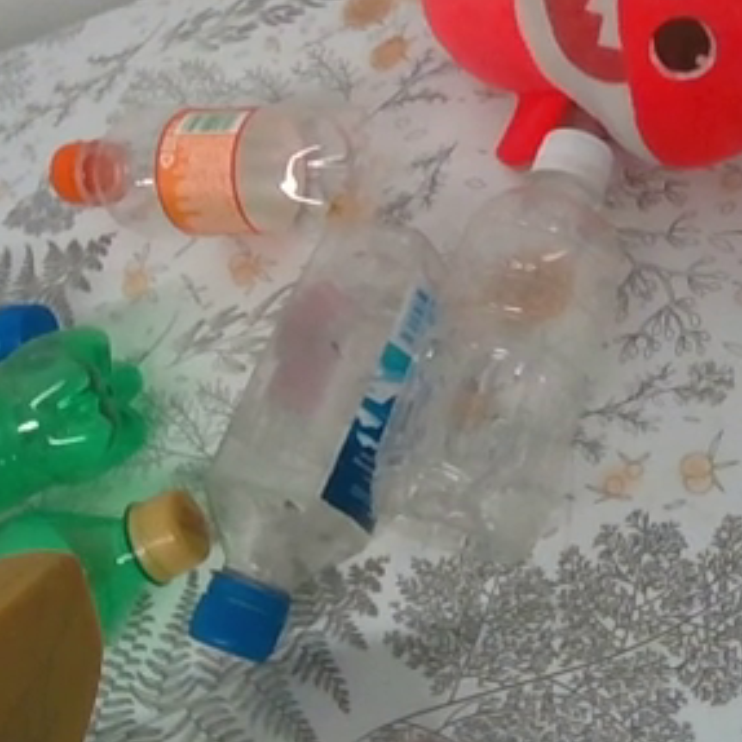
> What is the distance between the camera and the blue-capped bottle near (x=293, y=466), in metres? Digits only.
0.350
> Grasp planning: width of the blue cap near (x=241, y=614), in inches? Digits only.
1.2
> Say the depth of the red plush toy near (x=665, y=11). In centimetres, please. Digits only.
37.1
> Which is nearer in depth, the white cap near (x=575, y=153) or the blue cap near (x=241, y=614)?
blue cap
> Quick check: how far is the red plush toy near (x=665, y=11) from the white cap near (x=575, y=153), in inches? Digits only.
2.6
